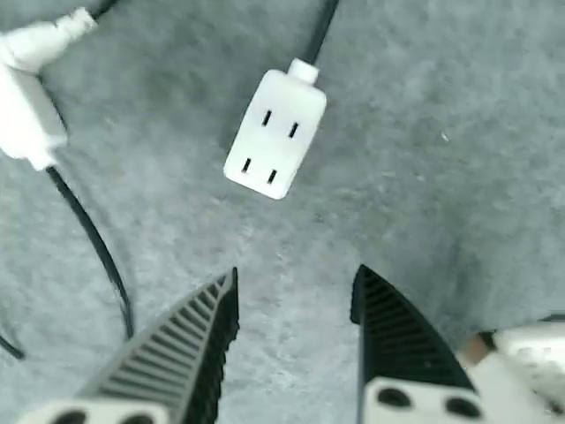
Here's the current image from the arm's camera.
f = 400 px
As far as I can tell, the outlet socket at (275,146) is 17.1 cm from the camera.
The maximum extent of the outlet socket at (275,146) is roughly 5.8 cm.
The span of the outlet socket at (275,146) from edge to edge is 3.0 cm.
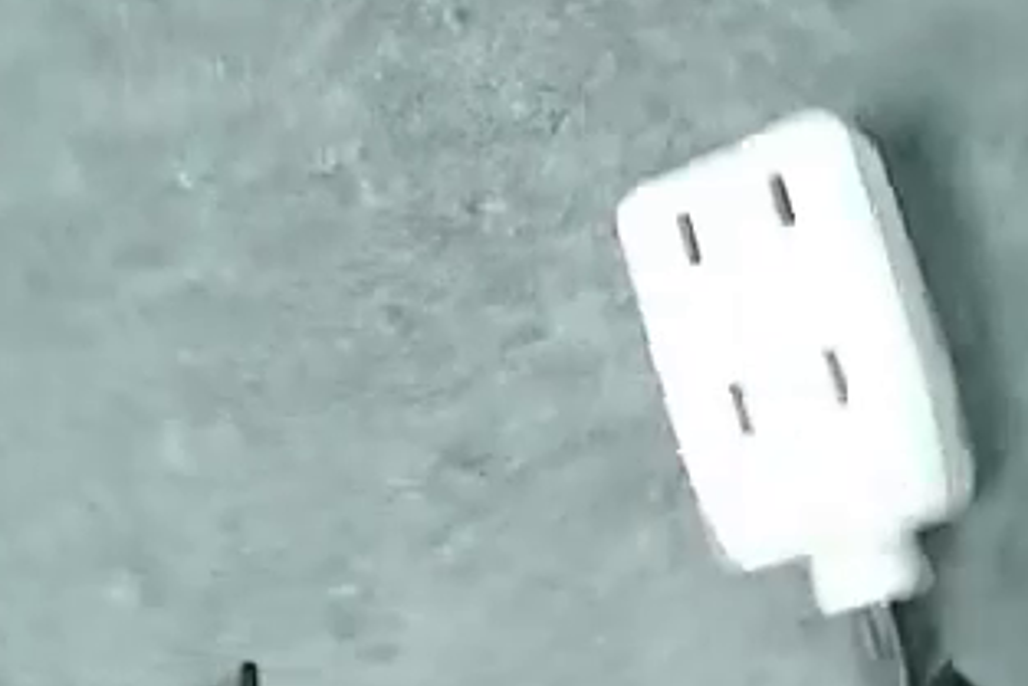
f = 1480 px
As far as I can tell, the white outlet block at (796,388) is 17.7 cm from the camera.
The maximum extent of the white outlet block at (796,388) is roughly 5.9 cm.
The span of the white outlet block at (796,388) from edge to edge is 3.3 cm.
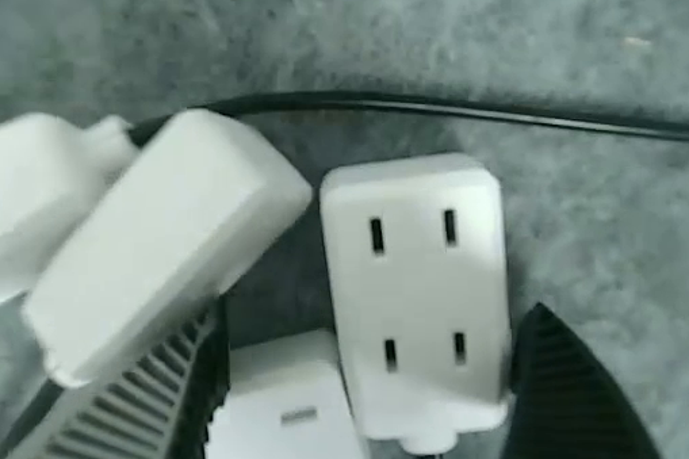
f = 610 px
As far as I can tell, the white outlet socket at (417,291) is 10.6 cm from the camera.
The maximum extent of the white outlet socket at (417,291) is roughly 5.6 cm.
The span of the white outlet socket at (417,291) from edge to edge is 3.0 cm.
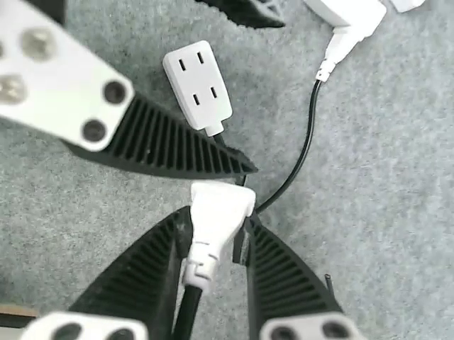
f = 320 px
As far as I can tell, the white outlet socket at (196,83) is 19.7 cm from the camera.
